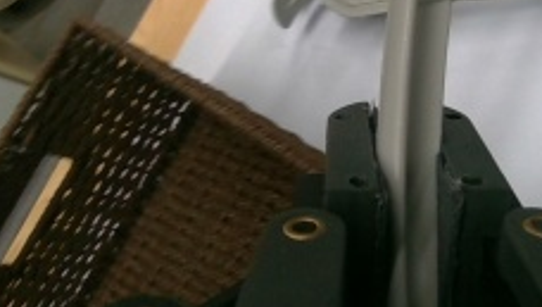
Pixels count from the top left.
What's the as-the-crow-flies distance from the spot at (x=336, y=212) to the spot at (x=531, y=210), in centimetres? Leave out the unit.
2.9
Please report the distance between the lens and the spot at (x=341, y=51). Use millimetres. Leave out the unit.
346
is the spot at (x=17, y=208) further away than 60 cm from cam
No
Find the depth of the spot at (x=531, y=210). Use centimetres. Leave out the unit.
7.0
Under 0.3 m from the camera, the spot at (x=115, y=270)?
No
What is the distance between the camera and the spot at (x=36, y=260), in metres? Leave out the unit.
0.379
